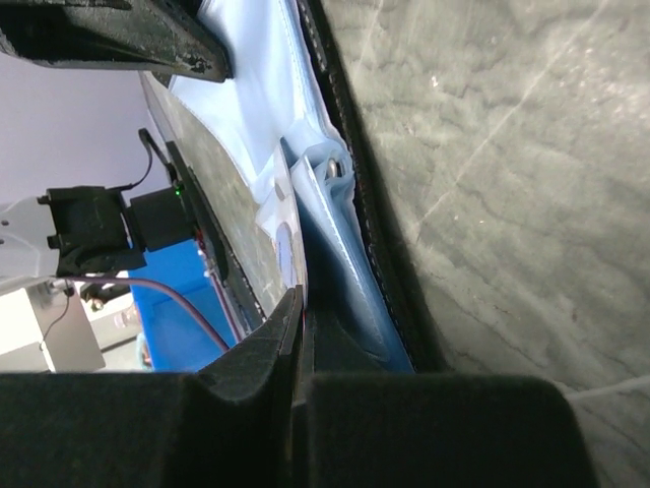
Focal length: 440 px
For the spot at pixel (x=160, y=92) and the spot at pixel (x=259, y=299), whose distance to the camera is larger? The spot at pixel (x=160, y=92)
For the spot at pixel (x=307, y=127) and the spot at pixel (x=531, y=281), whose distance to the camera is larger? The spot at pixel (x=307, y=127)
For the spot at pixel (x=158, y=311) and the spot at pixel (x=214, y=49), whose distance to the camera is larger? The spot at pixel (x=158, y=311)
